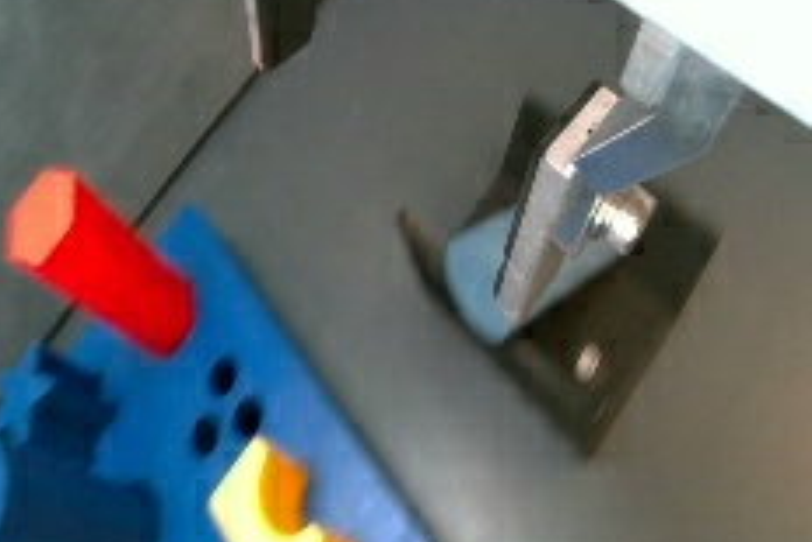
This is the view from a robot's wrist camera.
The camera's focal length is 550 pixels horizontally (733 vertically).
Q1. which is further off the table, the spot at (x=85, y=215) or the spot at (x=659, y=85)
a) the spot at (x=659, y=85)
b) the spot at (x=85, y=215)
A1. a

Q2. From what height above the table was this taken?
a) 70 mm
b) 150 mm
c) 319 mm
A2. c

